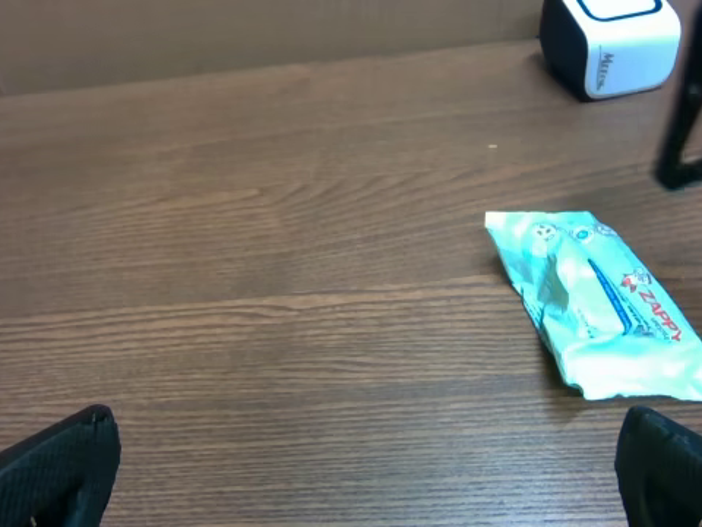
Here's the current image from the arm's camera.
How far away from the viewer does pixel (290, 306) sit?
I'd estimate 30.2 centimeters.
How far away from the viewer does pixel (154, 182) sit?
I'd estimate 42.3 centimeters.
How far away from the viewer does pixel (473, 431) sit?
I'd estimate 23.3 centimeters.
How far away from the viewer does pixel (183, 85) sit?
I'd estimate 56.6 centimeters.
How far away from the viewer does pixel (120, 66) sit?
I'd estimate 61.9 centimeters.
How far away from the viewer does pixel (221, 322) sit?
I'd estimate 30.0 centimeters.
